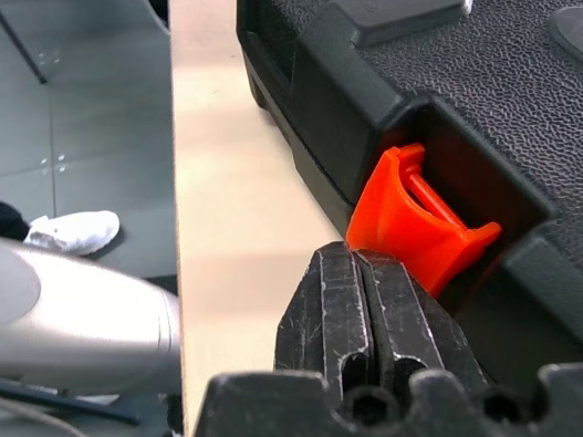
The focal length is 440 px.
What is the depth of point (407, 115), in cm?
10.5
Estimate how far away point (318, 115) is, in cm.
12.1
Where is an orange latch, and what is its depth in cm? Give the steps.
Position in the image: (401, 220)
Endpoints: (369, 179), (458, 272)
Apparent size = √((458 - 369)² + (272 - 179)²) = 129 px
Real size ≈ 3.0 cm
Distance from the camera = focal length · real size / apparent size = 440 · 3.0 / 129 = 10.2 cm
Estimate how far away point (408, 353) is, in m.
0.063
